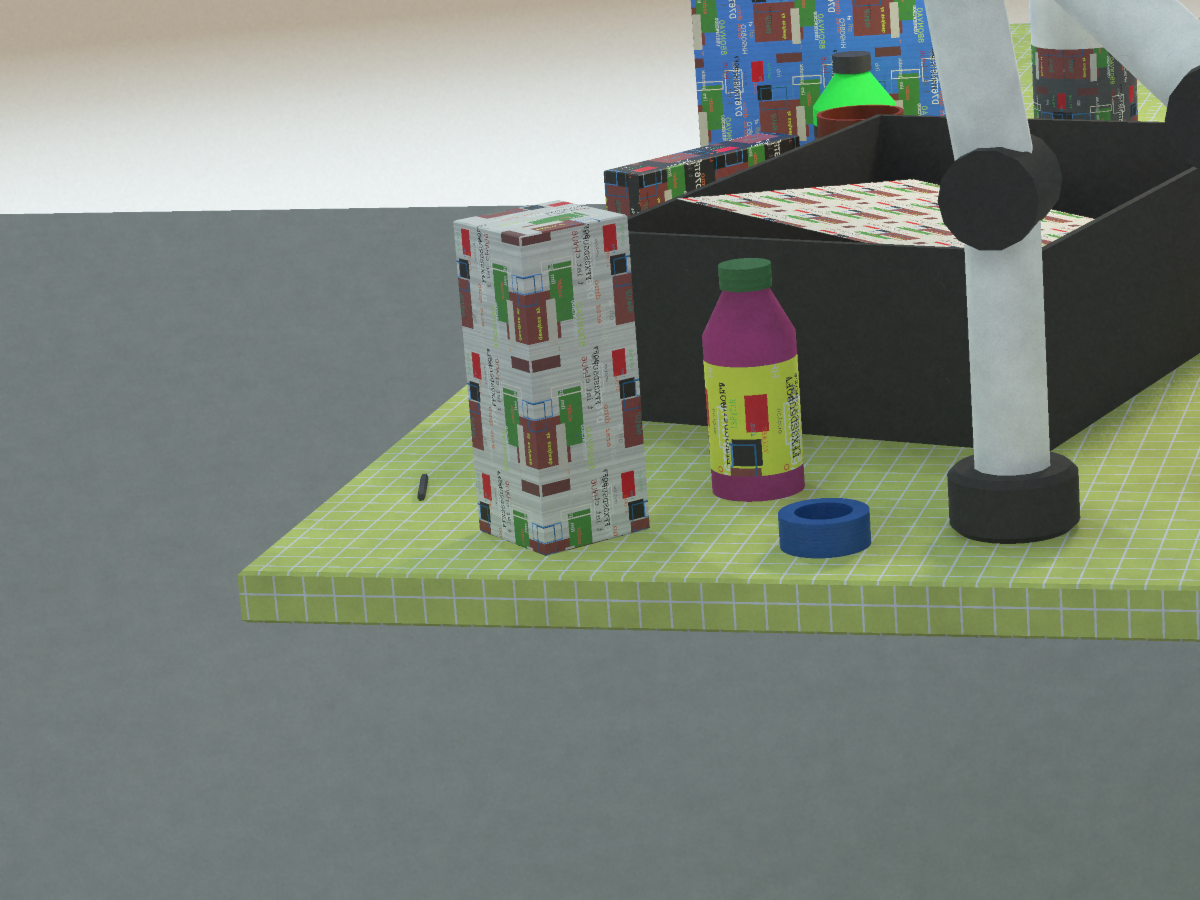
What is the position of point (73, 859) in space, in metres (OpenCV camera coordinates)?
(-0.575, 0.448, 3.673)

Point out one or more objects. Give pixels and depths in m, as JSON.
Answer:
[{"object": "bottle", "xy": [752, 388], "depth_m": 1.894}, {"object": "box", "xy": [552, 375], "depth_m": 1.820}]

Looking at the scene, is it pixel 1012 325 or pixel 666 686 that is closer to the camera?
pixel 1012 325

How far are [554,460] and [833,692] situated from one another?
87.42 inches

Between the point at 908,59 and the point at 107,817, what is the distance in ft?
5.085

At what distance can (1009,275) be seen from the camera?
177.1cm

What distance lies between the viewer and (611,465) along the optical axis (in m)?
1.853

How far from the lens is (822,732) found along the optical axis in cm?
388.4

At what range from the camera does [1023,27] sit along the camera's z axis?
354.4cm

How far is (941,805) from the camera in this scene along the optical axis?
11.939 feet

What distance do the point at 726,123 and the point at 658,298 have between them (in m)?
0.655

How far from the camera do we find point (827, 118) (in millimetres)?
2498

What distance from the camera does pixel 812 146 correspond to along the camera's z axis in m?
2.319

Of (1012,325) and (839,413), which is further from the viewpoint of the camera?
(839,413)

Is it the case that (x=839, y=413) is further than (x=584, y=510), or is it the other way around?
(x=839, y=413)

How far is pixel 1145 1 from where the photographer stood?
5.390 ft

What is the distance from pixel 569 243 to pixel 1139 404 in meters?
0.431

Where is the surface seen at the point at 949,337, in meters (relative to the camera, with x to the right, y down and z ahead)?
(0.205, -0.066, 1.976)
